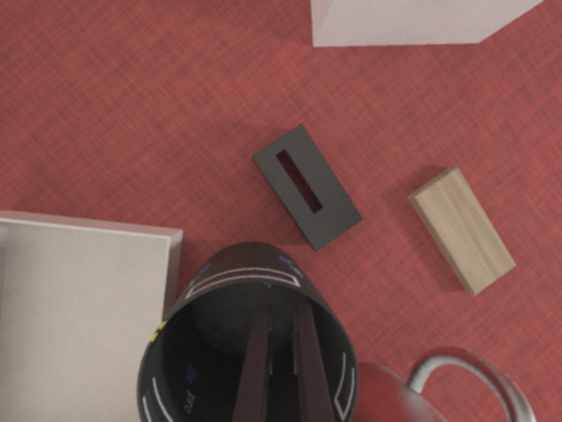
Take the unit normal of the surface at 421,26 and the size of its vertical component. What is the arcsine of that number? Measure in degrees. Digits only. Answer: 0
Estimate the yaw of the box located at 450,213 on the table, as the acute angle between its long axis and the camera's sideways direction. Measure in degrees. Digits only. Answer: 56
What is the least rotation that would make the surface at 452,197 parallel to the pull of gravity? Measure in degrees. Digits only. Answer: 90
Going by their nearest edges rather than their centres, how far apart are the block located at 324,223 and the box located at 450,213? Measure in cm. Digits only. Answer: 4
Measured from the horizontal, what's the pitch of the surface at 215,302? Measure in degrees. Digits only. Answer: 0
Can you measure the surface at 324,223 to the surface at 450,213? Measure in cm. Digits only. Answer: 9
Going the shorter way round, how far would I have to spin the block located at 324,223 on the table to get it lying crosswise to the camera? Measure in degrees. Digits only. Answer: 56
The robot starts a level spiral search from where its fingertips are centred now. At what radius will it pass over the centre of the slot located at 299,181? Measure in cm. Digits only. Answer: 6
